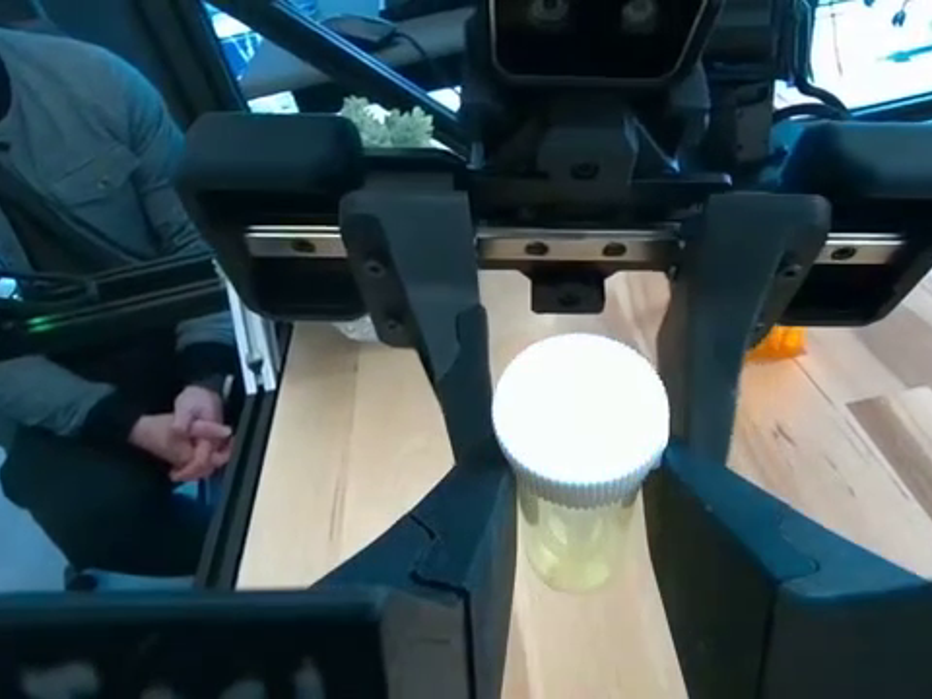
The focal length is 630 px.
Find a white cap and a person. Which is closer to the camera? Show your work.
White cap: at (581, 412), depth ≈ 9.2 cm
Person: at (28, 253), depth ≈ 79.4 cm
Depths: 9.2 < 79.4
Closer: white cap
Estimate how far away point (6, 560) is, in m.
1.493
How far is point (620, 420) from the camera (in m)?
0.092
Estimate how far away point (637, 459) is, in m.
0.089
